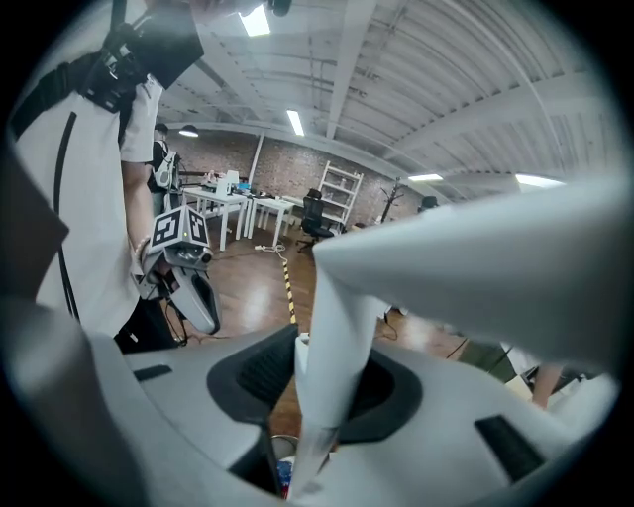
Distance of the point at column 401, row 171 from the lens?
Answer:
3.93 m.
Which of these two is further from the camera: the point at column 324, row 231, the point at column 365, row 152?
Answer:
The point at column 365, row 152.
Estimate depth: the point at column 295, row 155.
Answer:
4.09 m.
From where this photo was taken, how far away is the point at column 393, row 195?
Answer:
2.01 m.
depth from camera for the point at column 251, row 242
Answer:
2.67 m.
